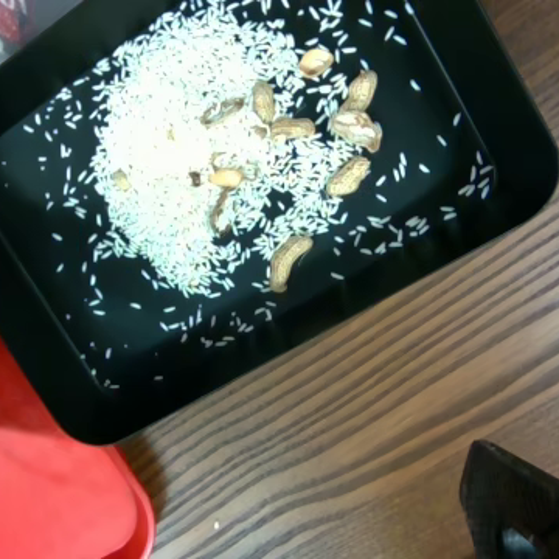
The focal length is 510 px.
the black tray at (160, 371) lateral offset from jaws ... left: 36 mm
end effector advance needed to reach the black tray at (160, 371) ... 172 mm
